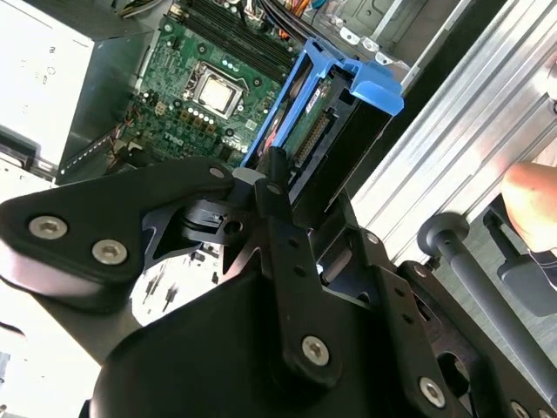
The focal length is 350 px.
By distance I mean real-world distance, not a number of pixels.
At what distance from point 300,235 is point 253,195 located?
2.5cm

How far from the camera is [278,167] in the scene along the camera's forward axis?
135 millimetres

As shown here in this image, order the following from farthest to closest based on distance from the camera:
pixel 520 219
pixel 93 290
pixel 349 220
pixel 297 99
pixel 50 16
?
pixel 520 219
pixel 50 16
pixel 297 99
pixel 349 220
pixel 93 290

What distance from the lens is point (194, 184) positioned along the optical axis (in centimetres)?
10.0

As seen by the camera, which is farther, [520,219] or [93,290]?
[520,219]

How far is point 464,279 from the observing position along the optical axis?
0.477 metres

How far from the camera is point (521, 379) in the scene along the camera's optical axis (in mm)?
89

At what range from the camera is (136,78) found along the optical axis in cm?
42.5

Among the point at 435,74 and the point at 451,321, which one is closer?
the point at 451,321

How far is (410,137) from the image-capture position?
47.3 cm

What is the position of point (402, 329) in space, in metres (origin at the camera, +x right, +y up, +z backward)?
(0.029, -0.029, -0.081)

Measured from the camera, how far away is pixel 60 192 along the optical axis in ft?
0.246

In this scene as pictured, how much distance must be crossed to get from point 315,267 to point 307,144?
0.069 meters

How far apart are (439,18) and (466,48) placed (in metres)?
0.094

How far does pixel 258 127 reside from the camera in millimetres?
453

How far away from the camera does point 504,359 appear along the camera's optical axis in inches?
3.68

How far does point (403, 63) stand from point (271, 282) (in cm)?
26.5

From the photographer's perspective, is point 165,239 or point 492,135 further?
point 492,135

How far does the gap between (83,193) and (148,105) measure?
40.2 cm

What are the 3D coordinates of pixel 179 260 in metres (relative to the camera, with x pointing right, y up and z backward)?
(-0.164, -0.090, -0.576)

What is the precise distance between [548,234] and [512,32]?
25.0 cm

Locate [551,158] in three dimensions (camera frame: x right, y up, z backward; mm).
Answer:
(390, 69, -486)

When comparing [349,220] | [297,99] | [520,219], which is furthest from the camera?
[520,219]
